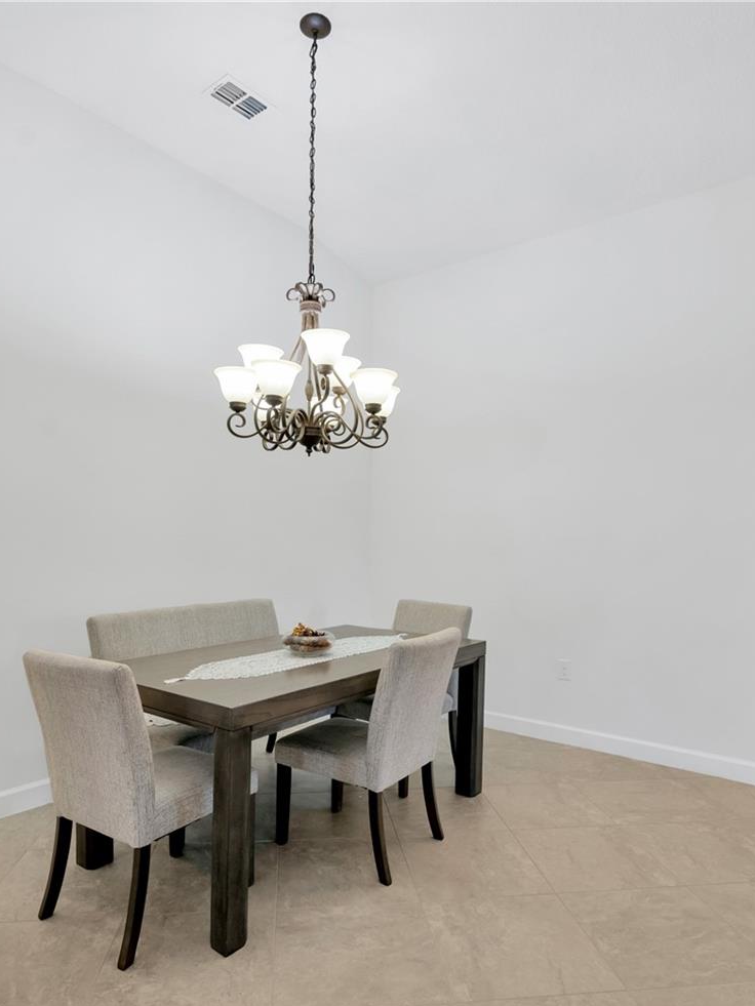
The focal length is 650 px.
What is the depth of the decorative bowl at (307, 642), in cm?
267.8
